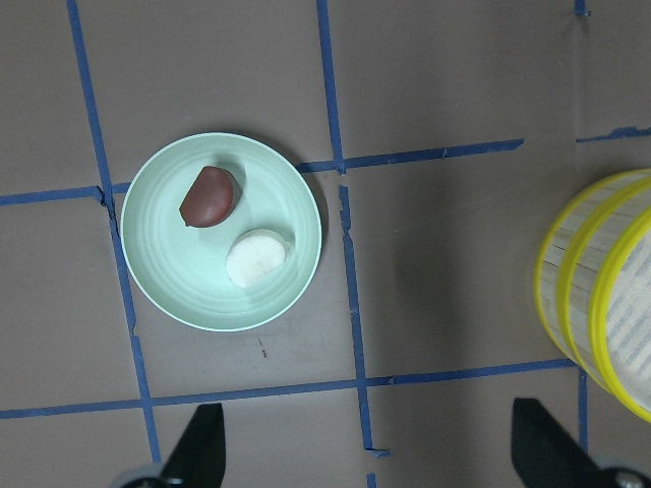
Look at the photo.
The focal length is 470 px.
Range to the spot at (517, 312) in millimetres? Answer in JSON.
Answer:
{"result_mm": 506}
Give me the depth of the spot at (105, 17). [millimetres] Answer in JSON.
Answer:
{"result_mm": 460}
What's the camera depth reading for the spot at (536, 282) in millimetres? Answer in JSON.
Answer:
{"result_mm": 488}
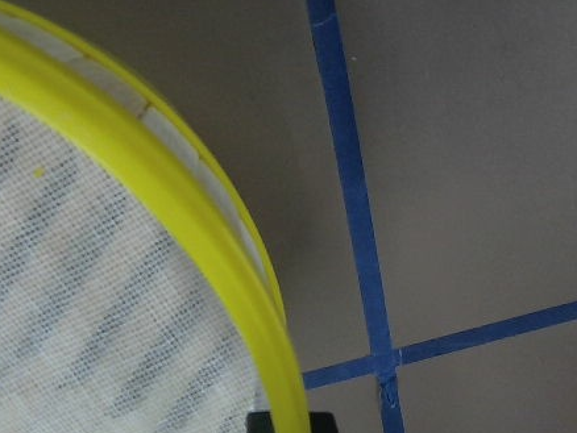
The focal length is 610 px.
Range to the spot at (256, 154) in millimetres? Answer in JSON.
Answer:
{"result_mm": 239}
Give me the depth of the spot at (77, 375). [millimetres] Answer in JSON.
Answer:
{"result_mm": 153}
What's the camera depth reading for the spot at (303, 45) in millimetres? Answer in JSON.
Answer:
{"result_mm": 226}
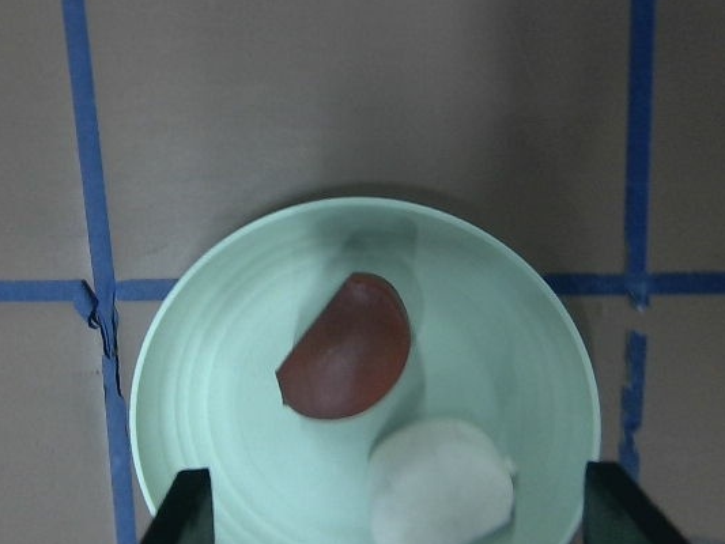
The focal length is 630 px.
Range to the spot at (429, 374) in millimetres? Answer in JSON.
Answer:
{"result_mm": 286}
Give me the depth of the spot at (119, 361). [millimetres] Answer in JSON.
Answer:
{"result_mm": 293}
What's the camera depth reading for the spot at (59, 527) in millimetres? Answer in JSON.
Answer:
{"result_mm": 309}
